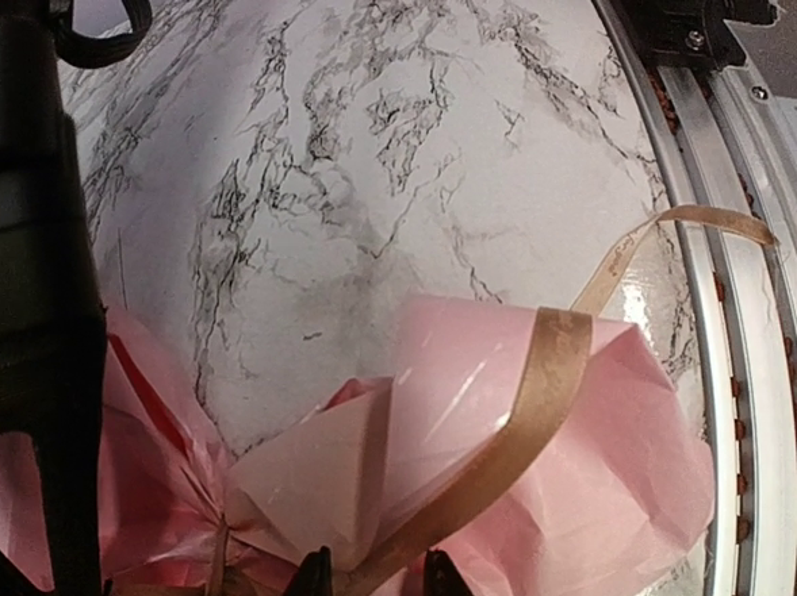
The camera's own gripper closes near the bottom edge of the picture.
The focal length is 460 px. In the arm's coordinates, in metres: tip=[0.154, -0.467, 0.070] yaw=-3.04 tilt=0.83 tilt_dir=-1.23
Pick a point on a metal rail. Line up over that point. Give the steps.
Metal rail: at (743, 407)
Going straight down, the gripper lands at: (376, 570)
Gap right in the image ≈ 0.126 m
Gap up in the image ≈ 0.036 m
Image right, in the arm's axes = (cos(yaw), sin(yaw)) = (cos(-3.04), sin(-3.04)) = (-0.995, -0.101)
Image up, in the arm's axes = (-sin(yaw), cos(yaw)) = (0.101, -0.995)
Move = gap right · image right + gap up · image up = 0.126 · (-0.995, -0.101) + 0.036 · (0.101, -0.995) = (-0.122, -0.049) m
New position = tip + move = (0.154, -0.467) + (-0.122, -0.049) = (0.032, -0.516) m
Distance to move = √((-0.122)² + (-0.049)²) = 0.131 m
Lined up before moving (within 0.02 m)? 0.131 ≥ 0.02, so no
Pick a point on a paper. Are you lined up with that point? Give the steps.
Paper: at (608, 488)
Going straight down, the gripper lands at: (376, 570)
Gap right in the image ≈ 0.053 m
Gap up in the image ≈ 0.016 m
Image right, in the arm's axes = (cos(yaw), sin(yaw)) = (cos(-3.04), sin(-3.04)) = (-0.995, -0.101)
Image up, in the arm's axes = (-sin(yaw), cos(yaw)) = (0.101, -0.995)
Move = gap right · image right + gap up · image up = 0.053 · (-0.995, -0.101) + 0.016 · (0.101, -0.995) = (-0.051, -0.021) m
New position = tip + move = (0.154, -0.467) + (-0.051, -0.021) = (0.103, -0.488) m
Distance to move = √((-0.051)² + (-0.021)²) = 0.055 m
Lined up (within 0.02 m)? 0.055 ≥ 0.02, so no
